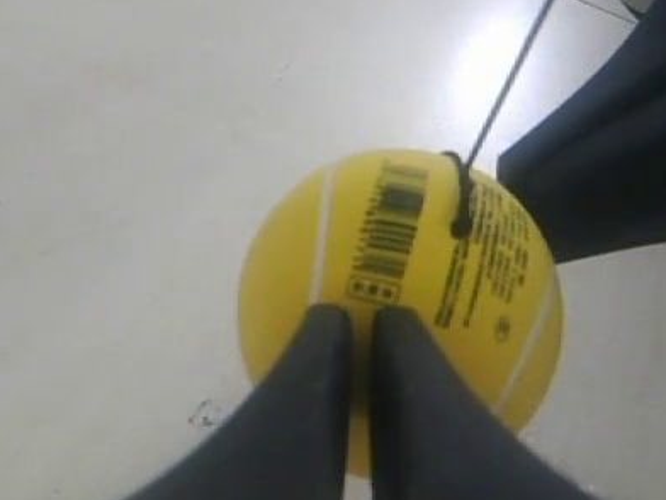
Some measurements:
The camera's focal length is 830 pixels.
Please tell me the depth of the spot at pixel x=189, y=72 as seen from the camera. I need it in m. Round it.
0.44
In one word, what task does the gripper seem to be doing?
Grasping
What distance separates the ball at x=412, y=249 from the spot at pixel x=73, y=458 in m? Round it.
0.17
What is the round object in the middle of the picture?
It is a yellow ball with white lines and black printing on it.
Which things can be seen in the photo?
A yellow ball with a barcode, a dark cord, dark gripper fingers, a black object and a pale surface are in view.
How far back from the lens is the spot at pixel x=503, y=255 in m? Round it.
0.14
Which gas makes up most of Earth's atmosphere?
Nitrogen
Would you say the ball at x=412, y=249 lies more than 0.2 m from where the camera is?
No
